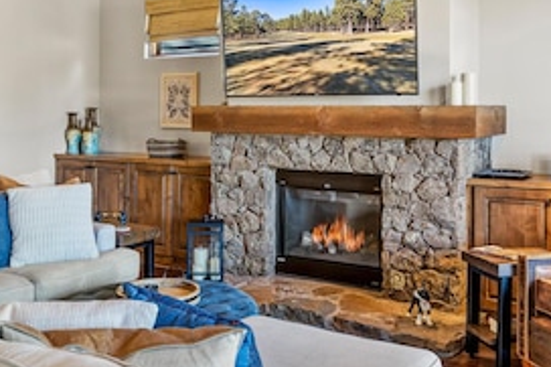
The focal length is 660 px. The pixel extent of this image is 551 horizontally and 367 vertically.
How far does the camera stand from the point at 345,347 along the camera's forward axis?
93.1 inches

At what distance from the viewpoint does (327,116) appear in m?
4.54

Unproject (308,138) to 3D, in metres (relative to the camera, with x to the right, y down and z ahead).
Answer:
(0.23, -0.33, 4.79)

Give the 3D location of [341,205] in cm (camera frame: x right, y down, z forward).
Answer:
(47, 14, 489)

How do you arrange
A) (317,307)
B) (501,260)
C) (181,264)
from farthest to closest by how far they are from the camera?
(181,264)
(317,307)
(501,260)

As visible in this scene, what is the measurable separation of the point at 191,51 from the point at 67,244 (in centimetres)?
269

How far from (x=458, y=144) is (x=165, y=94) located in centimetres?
297

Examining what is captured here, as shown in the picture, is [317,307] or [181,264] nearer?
[317,307]

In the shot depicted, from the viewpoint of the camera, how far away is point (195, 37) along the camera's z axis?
584 cm

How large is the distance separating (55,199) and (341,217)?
82.7 inches

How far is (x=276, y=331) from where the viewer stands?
2519 millimetres

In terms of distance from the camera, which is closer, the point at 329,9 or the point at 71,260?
the point at 71,260

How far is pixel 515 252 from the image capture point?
3.72 metres

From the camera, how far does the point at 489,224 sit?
4.30 m

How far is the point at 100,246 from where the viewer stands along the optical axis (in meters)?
3.93

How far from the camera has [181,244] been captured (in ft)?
18.4

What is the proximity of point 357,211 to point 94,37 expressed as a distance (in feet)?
11.2

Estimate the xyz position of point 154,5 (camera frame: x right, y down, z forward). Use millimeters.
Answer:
(-1146, -1692, 6054)

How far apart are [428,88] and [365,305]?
56.8 inches

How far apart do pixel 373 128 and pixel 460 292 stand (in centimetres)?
115

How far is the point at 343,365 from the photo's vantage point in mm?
2210

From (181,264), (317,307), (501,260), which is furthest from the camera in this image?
(181,264)

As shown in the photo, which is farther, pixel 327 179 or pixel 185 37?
pixel 185 37
